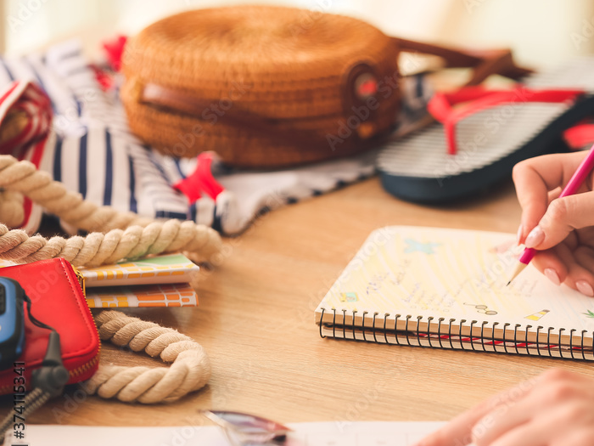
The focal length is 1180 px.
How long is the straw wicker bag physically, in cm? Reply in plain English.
19.5 centimetres.
